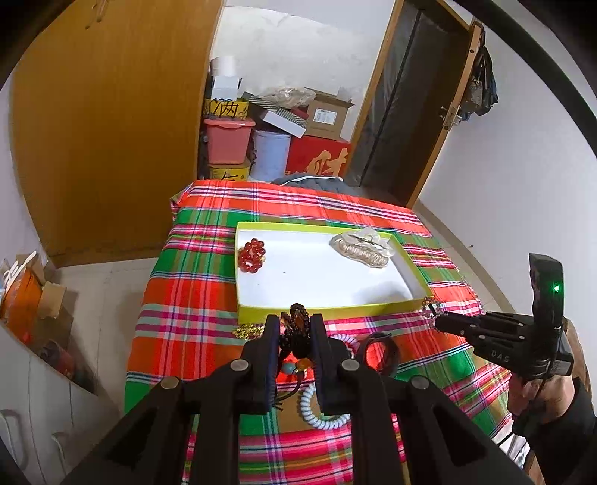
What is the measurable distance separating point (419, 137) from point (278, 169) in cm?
148.9

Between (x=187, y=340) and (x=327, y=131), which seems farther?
(x=327, y=131)

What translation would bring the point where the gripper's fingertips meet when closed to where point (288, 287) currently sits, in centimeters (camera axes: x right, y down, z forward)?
(-0.9, 0.0, 16.2)

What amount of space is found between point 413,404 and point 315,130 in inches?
49.53

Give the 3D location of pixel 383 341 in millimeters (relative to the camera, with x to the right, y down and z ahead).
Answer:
(109, 102, 259)

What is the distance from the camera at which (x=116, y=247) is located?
74.5 cm

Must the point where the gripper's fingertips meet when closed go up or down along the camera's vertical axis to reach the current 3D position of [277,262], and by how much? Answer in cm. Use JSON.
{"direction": "up", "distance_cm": 3.2}

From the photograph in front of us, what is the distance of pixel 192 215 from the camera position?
14.13 inches

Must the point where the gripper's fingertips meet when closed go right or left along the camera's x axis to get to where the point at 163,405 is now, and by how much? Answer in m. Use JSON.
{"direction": "left", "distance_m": 0.040}

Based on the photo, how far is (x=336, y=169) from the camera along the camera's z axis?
4.292ft

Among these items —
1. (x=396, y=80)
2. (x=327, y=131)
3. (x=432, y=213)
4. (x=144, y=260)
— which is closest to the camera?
(x=144, y=260)

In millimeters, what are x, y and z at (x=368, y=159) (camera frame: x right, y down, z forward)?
(629, -887, 1800)

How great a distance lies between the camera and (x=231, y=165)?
943mm

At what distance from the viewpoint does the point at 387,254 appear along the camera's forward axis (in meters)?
0.337

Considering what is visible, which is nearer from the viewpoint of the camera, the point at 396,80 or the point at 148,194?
the point at 148,194

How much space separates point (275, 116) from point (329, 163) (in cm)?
48.3

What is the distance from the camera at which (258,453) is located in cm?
14.5

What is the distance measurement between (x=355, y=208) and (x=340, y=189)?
0.599 m

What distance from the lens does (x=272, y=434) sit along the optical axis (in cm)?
16.2

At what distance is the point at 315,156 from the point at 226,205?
0.951 meters

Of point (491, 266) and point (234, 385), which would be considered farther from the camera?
point (491, 266)

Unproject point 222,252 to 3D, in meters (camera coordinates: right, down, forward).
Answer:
(-0.104, -0.011, 0.314)

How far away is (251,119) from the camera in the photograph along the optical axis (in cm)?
87.6

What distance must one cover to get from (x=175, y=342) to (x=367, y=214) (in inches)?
17.99

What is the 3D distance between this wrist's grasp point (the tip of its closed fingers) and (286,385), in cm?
11.3

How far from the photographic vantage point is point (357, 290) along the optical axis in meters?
0.316

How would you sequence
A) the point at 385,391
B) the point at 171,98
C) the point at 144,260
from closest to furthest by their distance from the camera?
the point at 385,391, the point at 171,98, the point at 144,260
